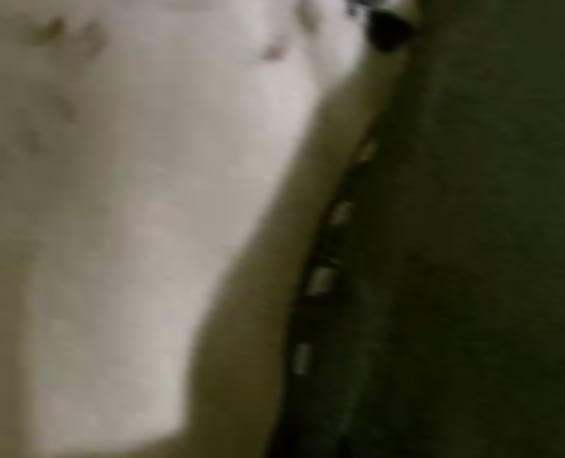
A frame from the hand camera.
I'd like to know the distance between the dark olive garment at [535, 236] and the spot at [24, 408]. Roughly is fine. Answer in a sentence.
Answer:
In the real scene, the dark olive garment at [535, 236] and the spot at [24, 408] are separated by 162 mm, point to point.
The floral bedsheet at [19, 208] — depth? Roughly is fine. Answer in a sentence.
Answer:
The floral bedsheet at [19, 208] sits 114 mm from the camera.
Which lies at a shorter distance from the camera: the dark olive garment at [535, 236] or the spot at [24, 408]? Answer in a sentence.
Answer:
Looking at the dark olive garment at [535, 236] and the spot at [24, 408], the camera sits closer to the spot at [24, 408].
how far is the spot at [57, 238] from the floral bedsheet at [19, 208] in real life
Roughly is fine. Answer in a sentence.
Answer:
Measured in 3D, the distance from the floral bedsheet at [19, 208] to the spot at [57, 238] is 17 mm.
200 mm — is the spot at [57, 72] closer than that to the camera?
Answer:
yep
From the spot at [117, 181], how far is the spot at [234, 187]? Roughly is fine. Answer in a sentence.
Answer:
The distance separating the spot at [117, 181] and the spot at [234, 187] is roughly 32 mm.
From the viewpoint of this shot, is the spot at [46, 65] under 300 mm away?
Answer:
yep
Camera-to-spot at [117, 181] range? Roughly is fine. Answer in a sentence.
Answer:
The spot at [117, 181] appears at a camera distance of 118 mm.
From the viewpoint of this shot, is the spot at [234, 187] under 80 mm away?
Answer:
nope
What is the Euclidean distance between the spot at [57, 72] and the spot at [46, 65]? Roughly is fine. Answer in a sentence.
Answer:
Measured point to point, the spot at [57, 72] and the spot at [46, 65] are 6 mm apart.
